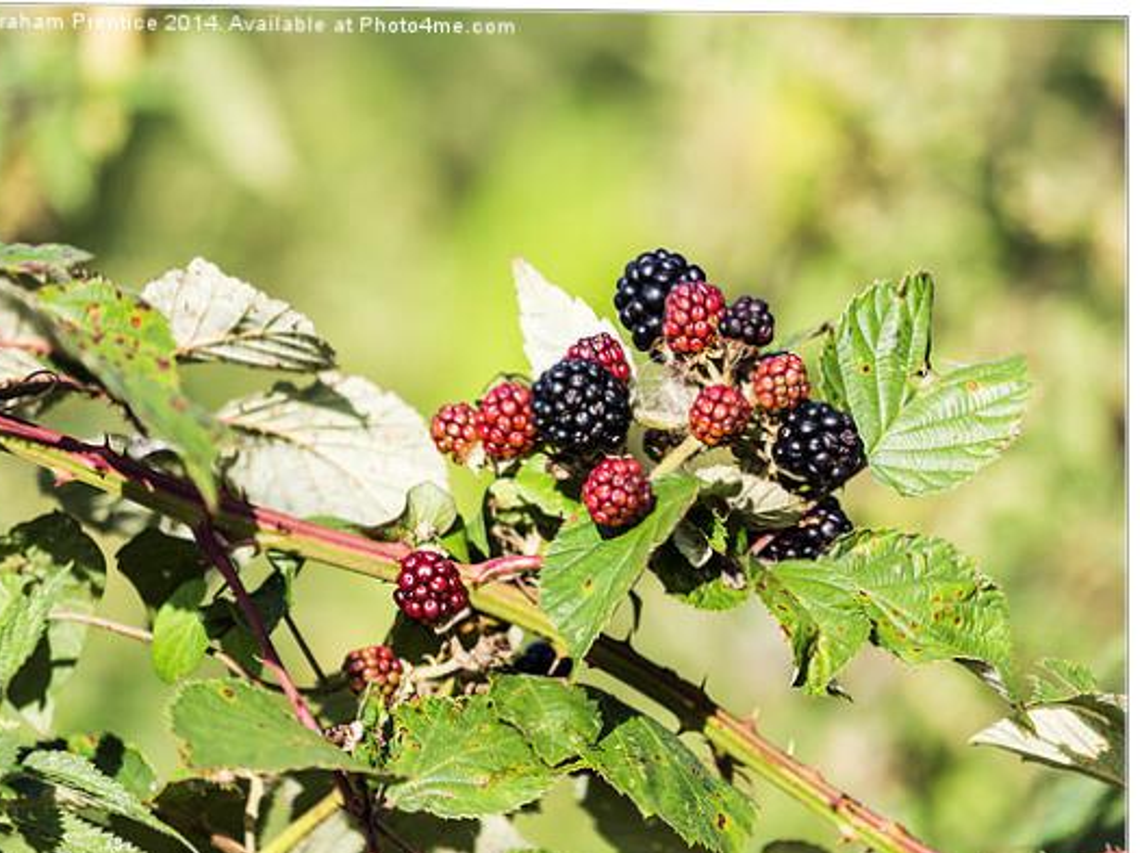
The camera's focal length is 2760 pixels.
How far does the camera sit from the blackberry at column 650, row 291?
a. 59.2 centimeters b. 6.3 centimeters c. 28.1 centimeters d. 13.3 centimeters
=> a. 59.2 centimeters
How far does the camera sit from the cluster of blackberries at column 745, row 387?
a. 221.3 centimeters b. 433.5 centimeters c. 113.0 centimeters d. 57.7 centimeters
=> d. 57.7 centimeters
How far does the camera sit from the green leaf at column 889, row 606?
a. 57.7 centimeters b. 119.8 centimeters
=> a. 57.7 centimeters
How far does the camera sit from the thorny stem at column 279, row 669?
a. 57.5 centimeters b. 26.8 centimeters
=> a. 57.5 centimeters
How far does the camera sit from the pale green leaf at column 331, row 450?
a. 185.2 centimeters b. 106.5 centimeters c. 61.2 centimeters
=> c. 61.2 centimeters
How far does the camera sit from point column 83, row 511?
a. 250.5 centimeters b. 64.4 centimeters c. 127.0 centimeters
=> b. 64.4 centimeters
